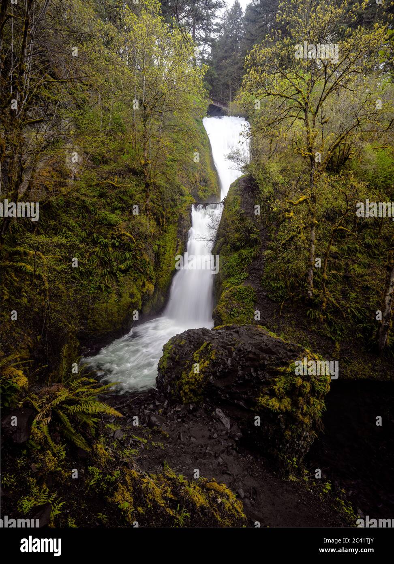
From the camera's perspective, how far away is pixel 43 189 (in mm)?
8078

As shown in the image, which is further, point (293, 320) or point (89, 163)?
point (89, 163)

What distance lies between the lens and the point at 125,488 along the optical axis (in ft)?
8.77

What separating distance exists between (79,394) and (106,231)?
7575mm

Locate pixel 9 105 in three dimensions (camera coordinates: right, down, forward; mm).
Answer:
(-3518, -3298, 4246)

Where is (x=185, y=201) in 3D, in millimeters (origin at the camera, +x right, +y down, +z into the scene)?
(-733, -5319, 14914)

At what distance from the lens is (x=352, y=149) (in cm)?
1166

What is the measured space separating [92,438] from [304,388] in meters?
3.98

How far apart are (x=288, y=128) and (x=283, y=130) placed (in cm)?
18

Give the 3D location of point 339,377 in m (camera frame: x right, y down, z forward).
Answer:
(4.84, 3.25, 7.68)

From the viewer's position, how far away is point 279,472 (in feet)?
14.2

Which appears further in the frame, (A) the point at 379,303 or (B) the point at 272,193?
(B) the point at 272,193

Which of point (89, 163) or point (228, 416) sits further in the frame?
point (89, 163)

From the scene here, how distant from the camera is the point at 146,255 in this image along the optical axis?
426 inches

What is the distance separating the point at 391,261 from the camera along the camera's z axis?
7.28 meters

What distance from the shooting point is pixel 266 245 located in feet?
36.2

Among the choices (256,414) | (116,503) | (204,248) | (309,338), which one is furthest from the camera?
(204,248)

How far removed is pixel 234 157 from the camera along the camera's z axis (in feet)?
44.3

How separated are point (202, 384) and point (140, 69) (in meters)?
14.3

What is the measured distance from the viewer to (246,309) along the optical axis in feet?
30.3

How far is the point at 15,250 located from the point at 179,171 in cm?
1285

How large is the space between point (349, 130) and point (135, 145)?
948 centimetres

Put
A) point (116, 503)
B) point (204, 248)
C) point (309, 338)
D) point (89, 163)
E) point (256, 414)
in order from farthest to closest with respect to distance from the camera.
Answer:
point (204, 248), point (89, 163), point (309, 338), point (256, 414), point (116, 503)
